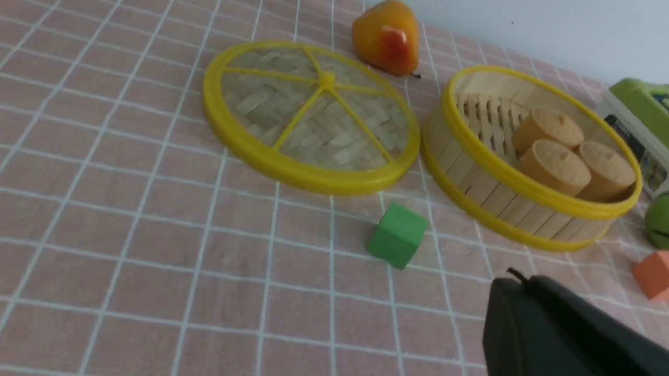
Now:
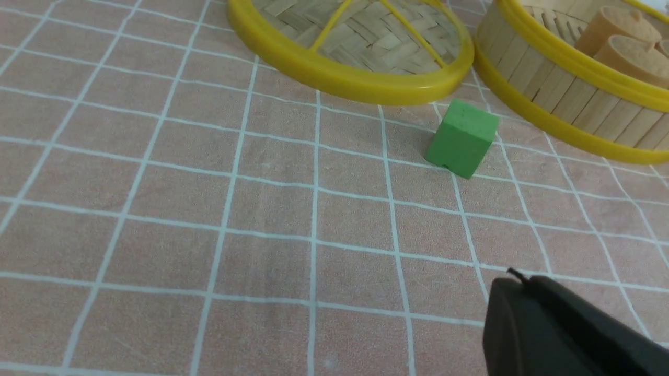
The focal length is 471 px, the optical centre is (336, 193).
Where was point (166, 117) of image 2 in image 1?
[141, 214]
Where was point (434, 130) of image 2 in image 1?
[376, 221]
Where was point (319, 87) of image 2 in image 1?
[279, 179]
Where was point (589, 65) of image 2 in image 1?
[509, 173]
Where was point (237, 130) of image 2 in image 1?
[203, 226]
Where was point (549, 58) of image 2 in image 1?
[478, 162]
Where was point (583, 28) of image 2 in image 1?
[523, 117]
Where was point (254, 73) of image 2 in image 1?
[222, 167]
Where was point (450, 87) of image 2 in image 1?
[395, 179]
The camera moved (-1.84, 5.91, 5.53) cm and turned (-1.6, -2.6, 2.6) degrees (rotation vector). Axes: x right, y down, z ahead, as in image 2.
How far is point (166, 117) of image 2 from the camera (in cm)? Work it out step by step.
Same point in image 1: (141, 214)
Lens distortion: small
With the camera's turn undone = (141, 214) rotated by (1.6, 2.6, -2.6) degrees = (167, 209)
Shift in y = 209 - 117 = 92 px
Pixels from centre = 209 - 193 = 16 px
Depth = (focal length * move down - pixels from centre * move ahead) / shift = (471 * 5.91 - 16 * 5.53) / 92 = (2783.61 - 88.48) / 92 = 2695.13 / 92 = 29.3 cm
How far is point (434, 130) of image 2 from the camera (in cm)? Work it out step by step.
Same point in image 1: (376, 221)
Lens distortion: small
With the camera's turn undone = (376, 221) rotated by (1.6, 2.6, -2.6) degrees = (398, 206)
Shift in y = 206 - 130 = 76 px
Pixels from centre = 206 - 193 = 13 px
Depth = (focal length * move down - pixels from centre * move ahead) / shift = (471 * 5.91 - 13 * 5.53) / 76 = (2783.61 - 71.89) / 76 = 2711.72 / 76 = 35.7 cm
